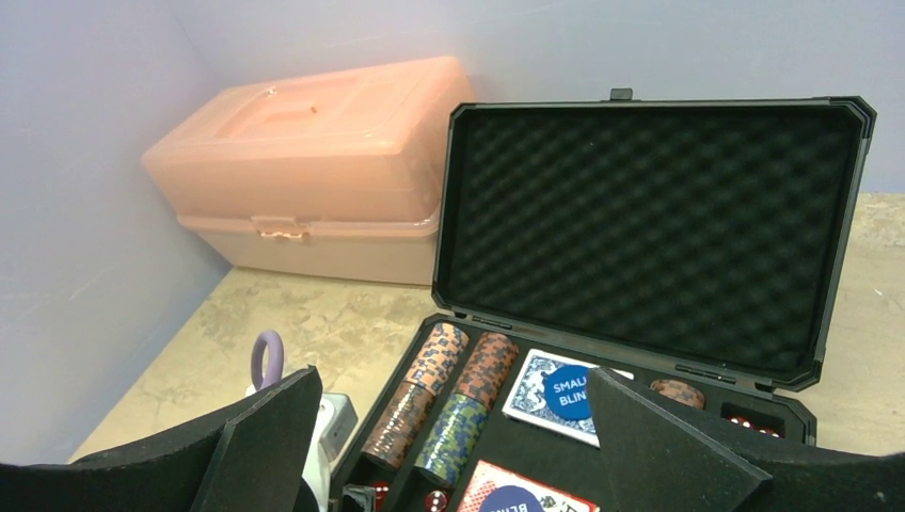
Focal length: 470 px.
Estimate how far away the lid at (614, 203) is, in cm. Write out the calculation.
Actual size ≈ 33.0 cm
Edge pixels: (447, 171), (843, 248)
Size in the image = √((843 − 447)² + (248 − 171)²) = 403 px
Depth = focal length × actual size ÷ size in the image = 470 × 33.0 ÷ 403 = 38.5 cm
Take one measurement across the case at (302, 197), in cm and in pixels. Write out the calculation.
Actual size ≈ 26.7 cm
Edge pixels: (296, 272), (312, 76)
Size in the image = √((312 − 296)² + (272 − 76)²) = 197 px
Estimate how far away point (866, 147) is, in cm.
30.9
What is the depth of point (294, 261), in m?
0.642
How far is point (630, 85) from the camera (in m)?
0.522
